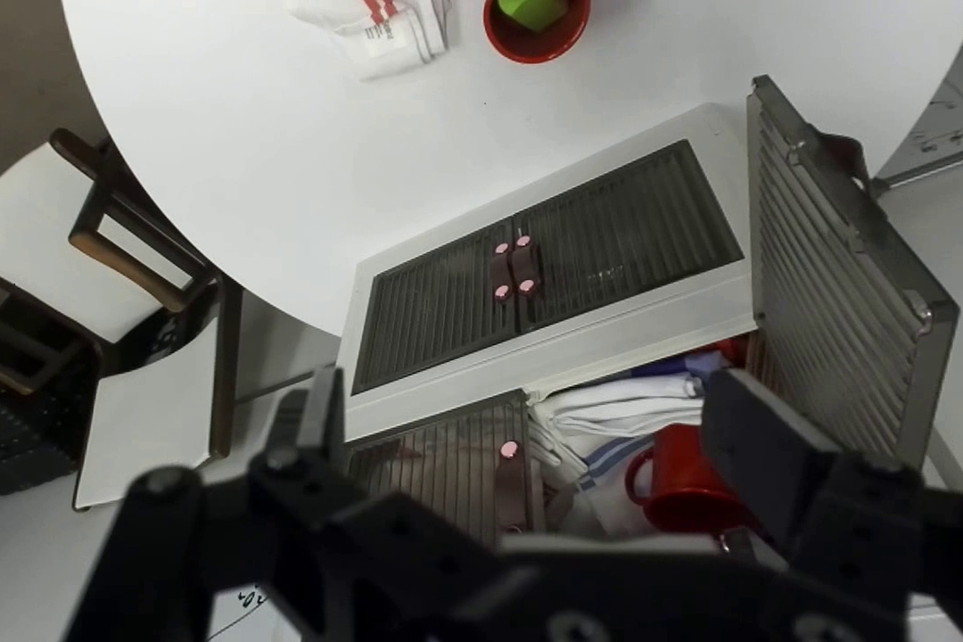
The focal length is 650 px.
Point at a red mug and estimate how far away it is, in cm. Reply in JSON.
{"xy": [686, 482], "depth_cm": 51.6}
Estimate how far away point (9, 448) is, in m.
1.732
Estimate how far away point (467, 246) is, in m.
0.816
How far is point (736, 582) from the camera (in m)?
0.090
